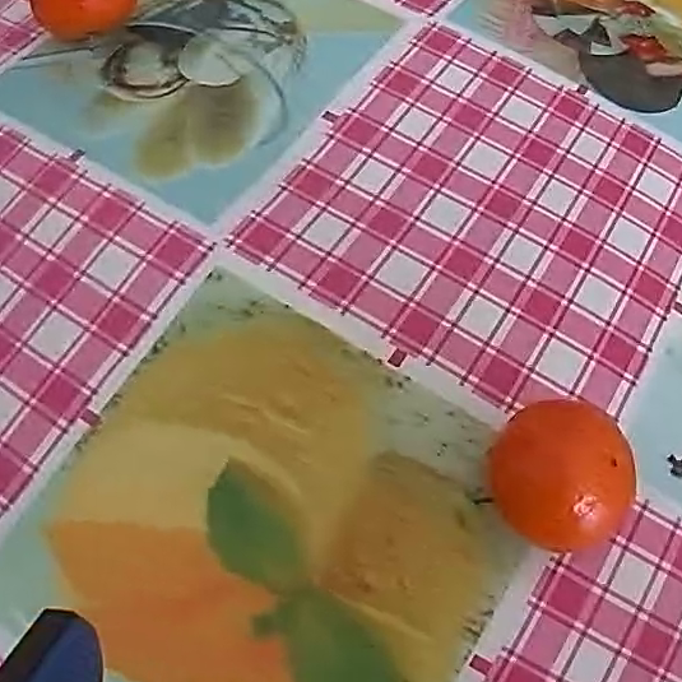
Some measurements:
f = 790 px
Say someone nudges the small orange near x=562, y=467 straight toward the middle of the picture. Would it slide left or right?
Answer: left
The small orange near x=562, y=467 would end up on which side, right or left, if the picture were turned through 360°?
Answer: right
